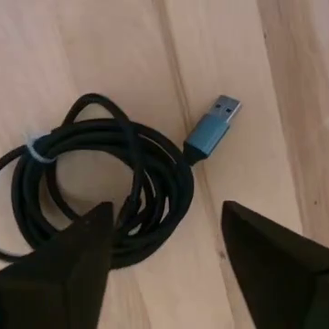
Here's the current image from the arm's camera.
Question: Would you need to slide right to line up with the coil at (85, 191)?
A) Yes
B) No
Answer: B)

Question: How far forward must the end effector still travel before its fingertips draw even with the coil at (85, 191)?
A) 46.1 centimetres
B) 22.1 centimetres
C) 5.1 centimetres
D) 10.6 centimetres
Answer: C)

